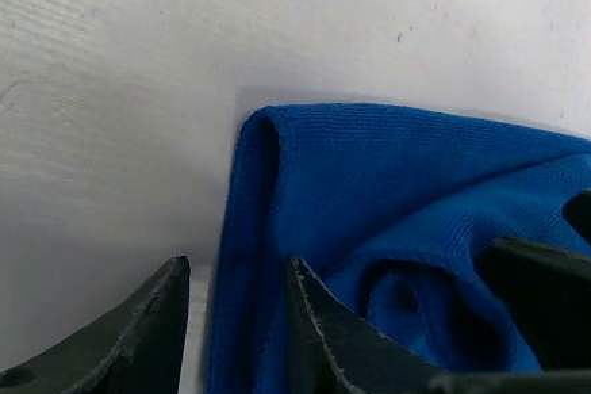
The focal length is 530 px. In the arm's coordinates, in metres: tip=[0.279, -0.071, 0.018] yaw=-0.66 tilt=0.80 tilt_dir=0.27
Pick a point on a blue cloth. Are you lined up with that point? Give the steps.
Blue cloth: pixel (387, 195)
Where the gripper would land if lowered vertically: (225, 255)
Gap right in the image ~ 0.060 m
Gap up in the image ~ 0.010 m
Image right, in the arm's axes = (cos(yaw), sin(yaw)) = (cos(-0.66), sin(-0.66)) = (0.790, -0.613)
Image up, in the arm's axes = (-sin(yaw), cos(yaw)) = (0.613, 0.790)
Move = gap right * image right + gap up * image up = 0.060 * (0.790, -0.613) + 0.010 * (0.613, 0.790) = (0.054, -0.029) m
Goal = tip + move = (0.279, -0.071) + (0.054, -0.029) = (0.333, -0.100) m
Distance to move = sqrt(0.054**2 + (-0.029)**2) = 0.061 m
Lined up (within 0.02 m)? 0.061 >= 0.02, so no
